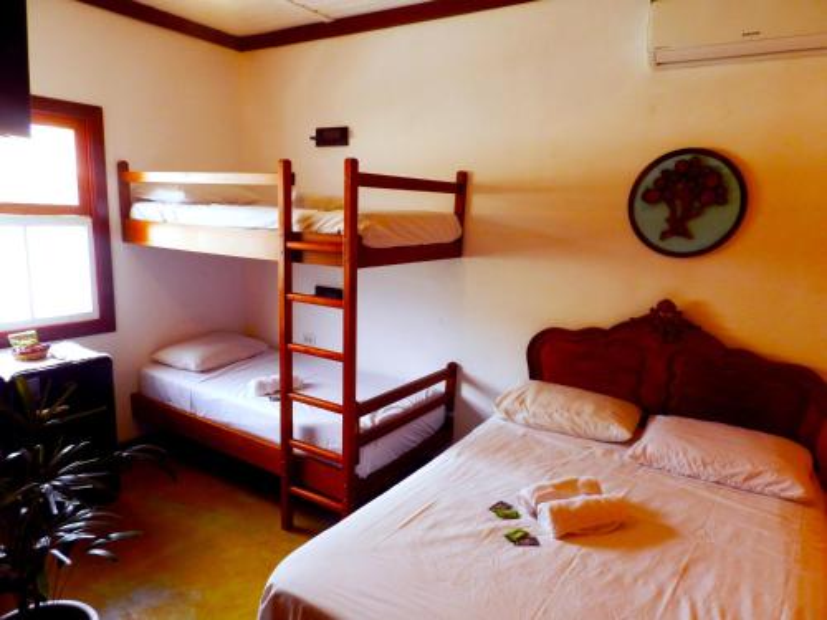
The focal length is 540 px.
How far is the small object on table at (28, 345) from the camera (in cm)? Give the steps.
Opposite edges: (9, 345), (49, 345)
Actual size ~ 20.1 cm
Apparent size = 49 - 9 = 40 px
Distance = focal length * actual size / apparent size = 540 * 20.1 / 40 = 271.4 cm
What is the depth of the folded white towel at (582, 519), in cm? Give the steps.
Opposite edges: (538, 522), (629, 508)
Actual size ~ 29.8 cm
Apparent size = sqrt((629 - 538)**2 + (522 - 508)**2) = 92 px
Distance = focal length * actual size / apparent size = 540 * 29.8 / 92 = 174.9 cm
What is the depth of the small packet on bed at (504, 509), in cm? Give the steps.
Opposite edges: (495, 502), (515, 519)
Actual size ~ 9.2 cm
Apparent size = sqrt((515 - 495)**2 + (519 - 502)**2) = 26 px
Distance = focal length * actual size / apparent size = 540 * 9.2 / 26 = 191.1 cm
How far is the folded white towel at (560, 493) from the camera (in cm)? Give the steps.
Opposite edges: (521, 506), (597, 479)
Actual size ~ 28.3 cm
Apparent size = sqrt((597 - 521)**2 + (506 - 479)**2) = 81 px
Distance = focal length * actual size / apparent size = 540 * 28.3 / 81 = 188.7 cm
